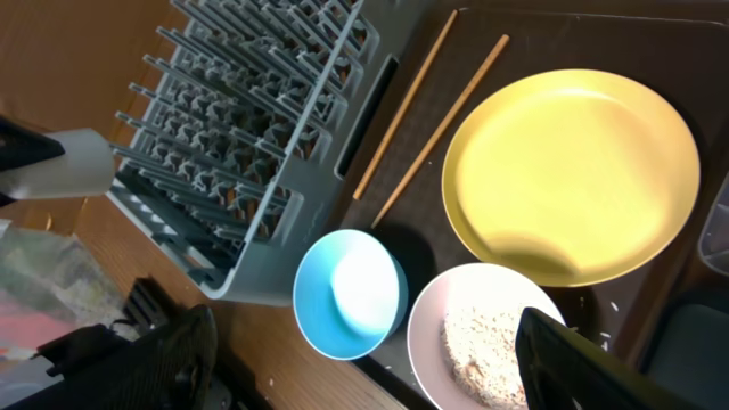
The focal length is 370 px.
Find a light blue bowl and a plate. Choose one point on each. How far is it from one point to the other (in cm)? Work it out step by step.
Light blue bowl: pixel (350, 285), depth ≈ 39.7 cm
Plate: pixel (571, 166), depth ≈ 31.4 cm
Difference in the image plane ≈ 22.5 cm
Depth difference = 39.7 − 31.4 = 8.3 cm
Total distance = √(difference in the image plane² + depth difference²) = √(22.5² + 8.3²) = 24.0 cm
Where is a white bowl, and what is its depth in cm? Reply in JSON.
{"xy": [480, 284], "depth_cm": 29.8}
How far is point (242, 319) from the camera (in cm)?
47.7
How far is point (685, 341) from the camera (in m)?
0.250
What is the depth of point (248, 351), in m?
0.458
